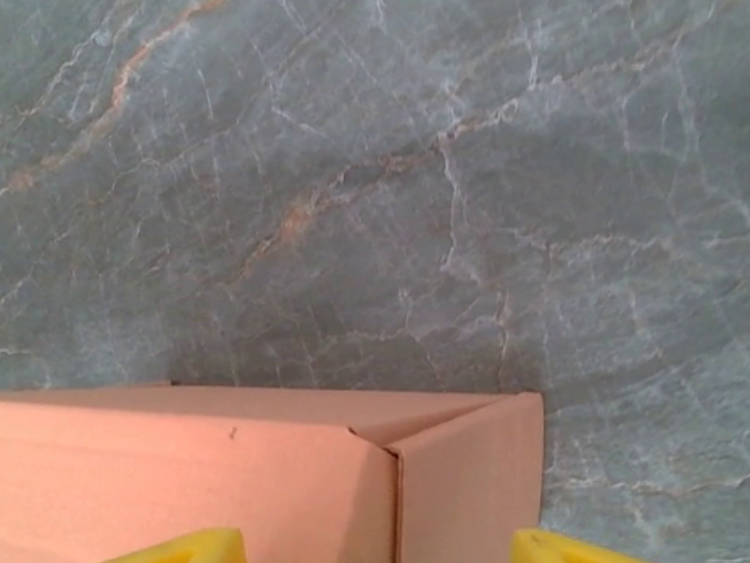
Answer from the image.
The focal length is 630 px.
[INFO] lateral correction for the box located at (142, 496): left
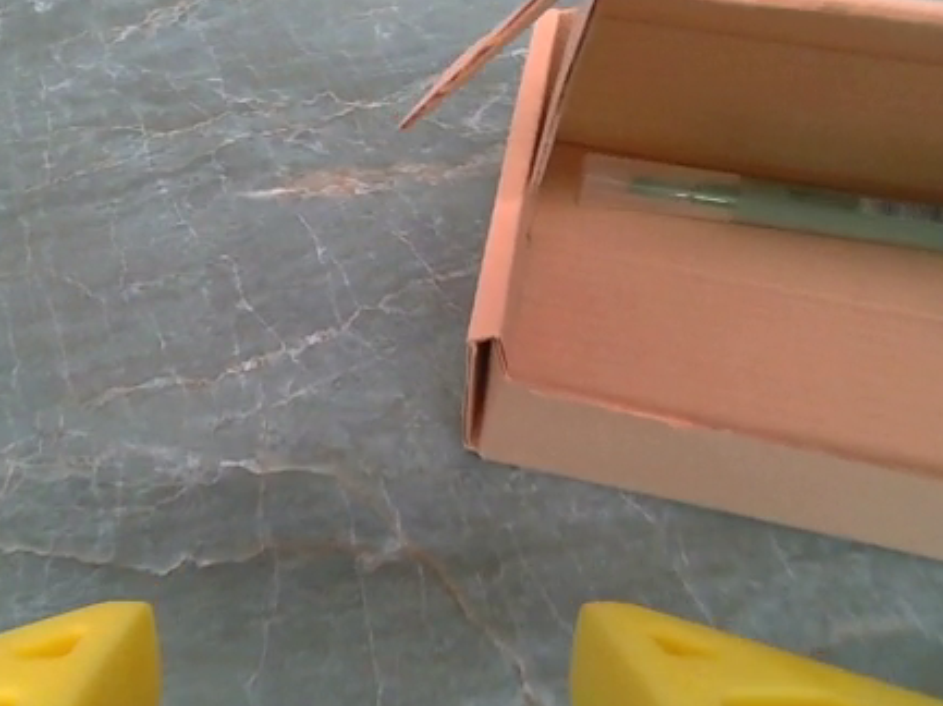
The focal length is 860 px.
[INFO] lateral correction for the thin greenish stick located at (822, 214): right
